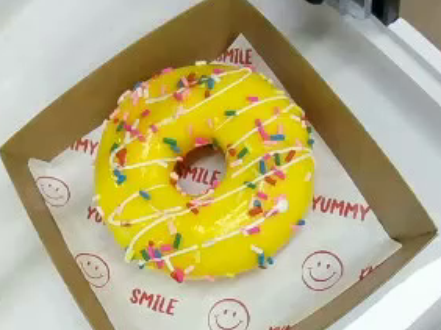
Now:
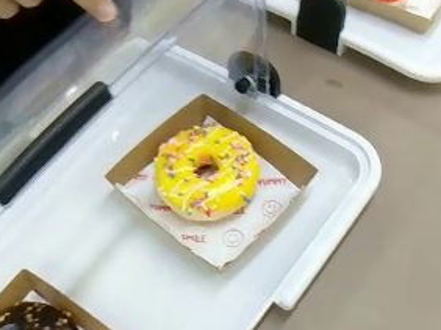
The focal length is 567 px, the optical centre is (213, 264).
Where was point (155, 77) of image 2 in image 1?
out of view
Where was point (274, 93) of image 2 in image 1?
[382, 11]
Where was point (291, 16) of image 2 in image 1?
out of view
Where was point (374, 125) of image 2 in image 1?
out of view
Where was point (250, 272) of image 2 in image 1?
out of view
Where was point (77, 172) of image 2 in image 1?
out of view
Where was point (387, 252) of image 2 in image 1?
out of view
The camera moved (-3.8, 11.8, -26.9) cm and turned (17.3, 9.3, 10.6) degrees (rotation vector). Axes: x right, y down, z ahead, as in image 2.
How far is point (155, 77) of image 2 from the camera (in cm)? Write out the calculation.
Same point in image 1: out of view, so can't triangulate
Estimated depth: about 57.5 cm
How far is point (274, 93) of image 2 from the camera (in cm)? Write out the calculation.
Same point in image 1: (382, 11)
Lens distortion: too large to triangulate
Estimated depth: about 51.8 cm
